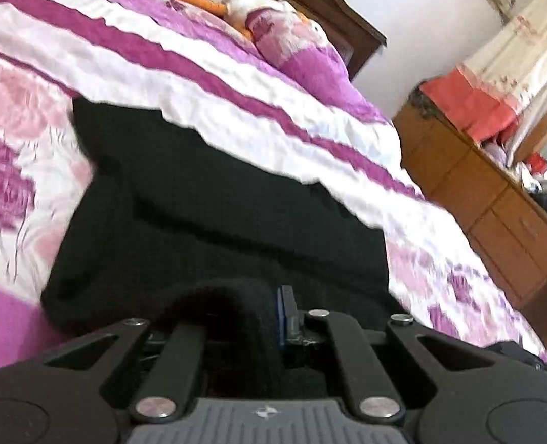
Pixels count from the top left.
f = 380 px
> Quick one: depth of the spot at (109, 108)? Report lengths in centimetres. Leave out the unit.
37.8
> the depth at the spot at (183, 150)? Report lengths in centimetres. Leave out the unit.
41.1
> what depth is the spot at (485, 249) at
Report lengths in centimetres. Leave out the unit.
168.7
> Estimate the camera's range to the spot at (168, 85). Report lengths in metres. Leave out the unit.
0.506
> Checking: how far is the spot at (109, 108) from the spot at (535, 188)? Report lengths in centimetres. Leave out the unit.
215.0
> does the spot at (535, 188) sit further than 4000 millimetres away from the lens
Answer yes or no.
no
